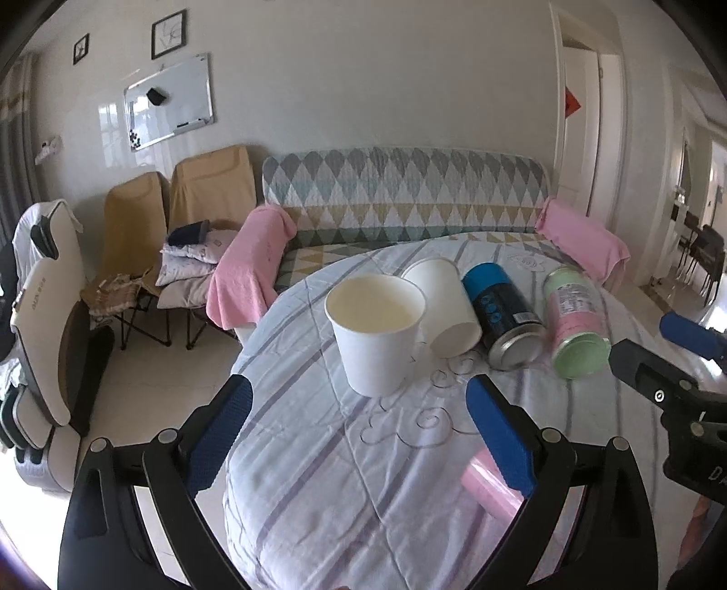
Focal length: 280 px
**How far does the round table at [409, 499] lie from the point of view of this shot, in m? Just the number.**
0.156

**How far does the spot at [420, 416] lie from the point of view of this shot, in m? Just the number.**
0.214

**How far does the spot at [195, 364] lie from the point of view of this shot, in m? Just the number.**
1.201

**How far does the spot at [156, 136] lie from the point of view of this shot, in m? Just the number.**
1.077

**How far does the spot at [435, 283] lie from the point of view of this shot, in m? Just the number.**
0.270

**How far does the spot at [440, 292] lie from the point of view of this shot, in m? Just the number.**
0.262

